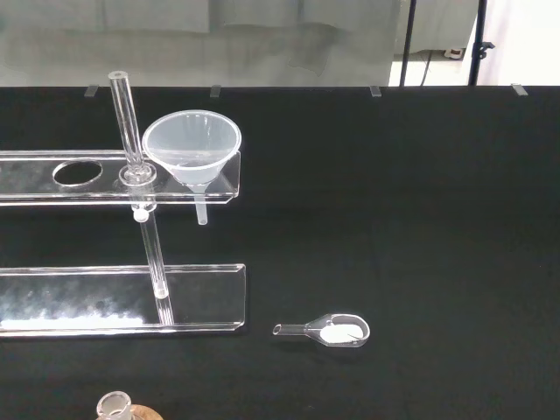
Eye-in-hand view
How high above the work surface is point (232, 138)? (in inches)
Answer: 8.7
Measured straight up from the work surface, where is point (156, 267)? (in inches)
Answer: 2.2
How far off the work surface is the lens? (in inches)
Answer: 19.5
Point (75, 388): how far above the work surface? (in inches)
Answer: 0.0
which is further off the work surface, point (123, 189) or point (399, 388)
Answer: point (123, 189)
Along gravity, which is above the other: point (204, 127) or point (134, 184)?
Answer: point (204, 127)
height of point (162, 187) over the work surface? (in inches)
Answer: 7.2
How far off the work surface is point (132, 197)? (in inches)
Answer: 7.1
